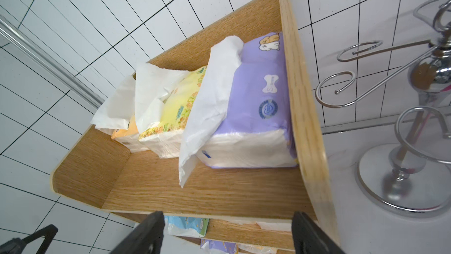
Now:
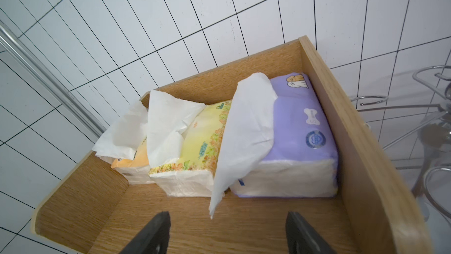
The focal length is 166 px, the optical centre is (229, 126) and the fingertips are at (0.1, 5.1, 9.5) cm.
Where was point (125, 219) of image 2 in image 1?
[128, 180]
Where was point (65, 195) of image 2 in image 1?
[74, 162]
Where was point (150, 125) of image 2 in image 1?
[137, 96]
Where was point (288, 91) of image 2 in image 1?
[256, 55]
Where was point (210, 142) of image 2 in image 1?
[186, 105]
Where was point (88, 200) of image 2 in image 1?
[94, 166]
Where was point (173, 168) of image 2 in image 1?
[156, 132]
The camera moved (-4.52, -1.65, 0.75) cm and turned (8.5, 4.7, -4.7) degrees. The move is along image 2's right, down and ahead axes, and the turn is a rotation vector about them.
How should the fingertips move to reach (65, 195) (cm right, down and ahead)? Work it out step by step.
In image 1: (74, 162)
Lens distortion: small
Corrected for the turn = (74, 162) rotated by (-8.5, -4.7, 4.7) degrees = (35, 178)
Parallax in x = 35 - 65 = -30 px
Pixels from centre = 35 - 229 = -194 px
Depth = (focal length * move right - pixels from centre * move ahead) / parallax = (166 * (-4.52) - (-194) * 0.75) / (-30) = (-750.32 - (-145.5)) / (-30) = -604.82 / (-30) = 20.2 cm
Right of the camera: about -20.0 cm
Down from the camera: about 7.8 cm
From the fingertips = (right, down, depth) - fingertips = (-20.0, 7.8, 20.2) - (0.1, 5.1, 9.5) = (-20.1, 2.7, 10.7) cm
Is that point where the fingertips would close? no
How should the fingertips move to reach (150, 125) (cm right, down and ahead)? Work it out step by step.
In image 1: (137, 96)
Lens distortion: small
Corrected for the turn = (137, 96) rotated by (-8.5, -4.7, 4.7) degrees = (122, 112)
Parallax in x = 122 - 150 = -28 px
Pixels from centre = 122 - 229 = -107 px
Depth = (focal length * move right - pixels from centre * move ahead) / parallax = (166 * (-4.52) - (-107) * 0.75) / (-28) = (-750.32 - (-80.25)) / (-28) = -670.07 / (-28) = 23.9 cm
Right of the camera = (x - centre x) * depth / focal length = (150 - 229) * 23.9 / 166 = -11.4 cm
Down from the camera = (y - centre y) * depth / focal length = (125 - 126) * 23.9 / 166 = -0.1 cm
From the fingertips = (right, down, depth) - fingertips = (-11.4, -0.1, 23.9) - (0.1, 5.1, 9.5) = (-11.5, -5.2, 14.4) cm
Is that point where the fingertips would close? no
